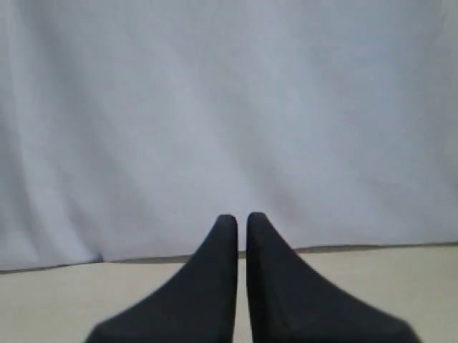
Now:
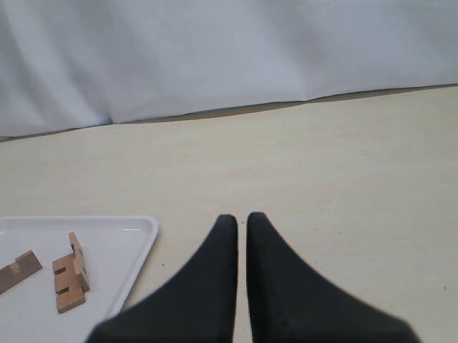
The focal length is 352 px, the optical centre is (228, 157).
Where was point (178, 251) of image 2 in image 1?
out of view
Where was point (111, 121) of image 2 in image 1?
[102, 260]
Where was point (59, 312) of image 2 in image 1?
out of view
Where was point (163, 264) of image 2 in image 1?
out of view
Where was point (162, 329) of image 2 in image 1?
on the gripper
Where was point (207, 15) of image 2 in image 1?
[199, 176]
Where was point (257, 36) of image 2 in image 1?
[240, 194]
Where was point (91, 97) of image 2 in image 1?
[86, 236]
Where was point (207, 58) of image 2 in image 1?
[197, 209]
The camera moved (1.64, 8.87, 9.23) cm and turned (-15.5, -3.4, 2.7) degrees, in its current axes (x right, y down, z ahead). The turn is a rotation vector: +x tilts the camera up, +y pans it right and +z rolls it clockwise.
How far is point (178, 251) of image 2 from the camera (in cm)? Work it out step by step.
In image 1: out of view, so can't triangulate
Depth ≈ 39.8 cm
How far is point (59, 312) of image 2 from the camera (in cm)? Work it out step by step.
In image 1: out of view, so can't triangulate
Depth ≈ 35.5 cm
